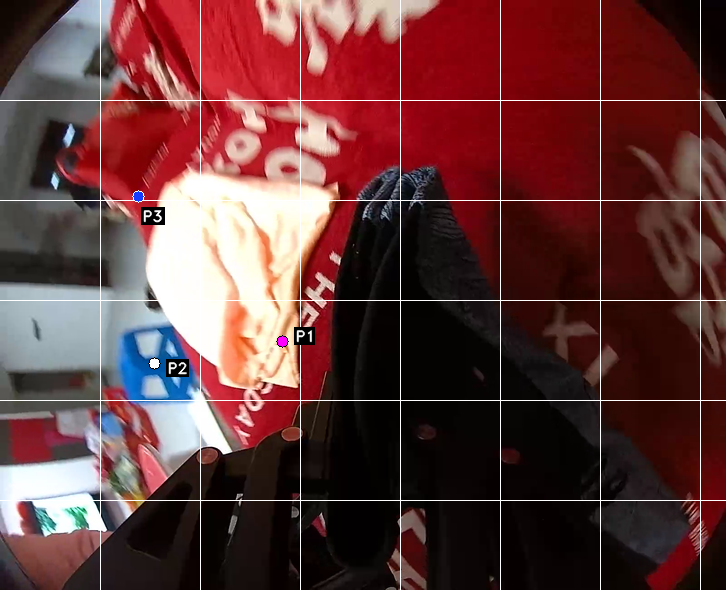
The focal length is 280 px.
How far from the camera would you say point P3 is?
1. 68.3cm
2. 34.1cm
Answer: 1.
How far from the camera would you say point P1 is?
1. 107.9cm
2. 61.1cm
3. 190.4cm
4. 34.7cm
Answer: 4.
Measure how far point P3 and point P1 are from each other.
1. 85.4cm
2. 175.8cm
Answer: 1.
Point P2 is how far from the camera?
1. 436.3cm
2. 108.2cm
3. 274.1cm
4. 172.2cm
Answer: 2.
